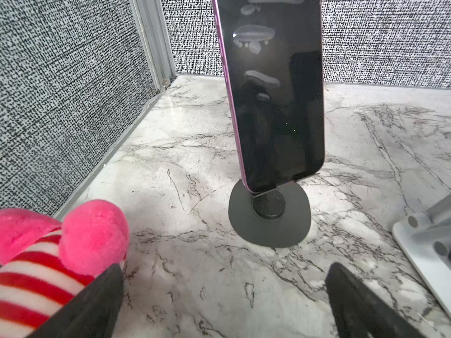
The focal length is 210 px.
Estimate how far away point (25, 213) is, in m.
0.156
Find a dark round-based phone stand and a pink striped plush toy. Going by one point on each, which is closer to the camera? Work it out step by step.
Dark round-based phone stand: at (269, 219), depth ≈ 20.6 cm
Pink striped plush toy: at (51, 255), depth ≈ 12.8 cm
Comparison: 12.8 < 20.6
Closer to the camera: pink striped plush toy
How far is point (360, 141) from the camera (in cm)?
27.4
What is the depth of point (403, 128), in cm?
28.4
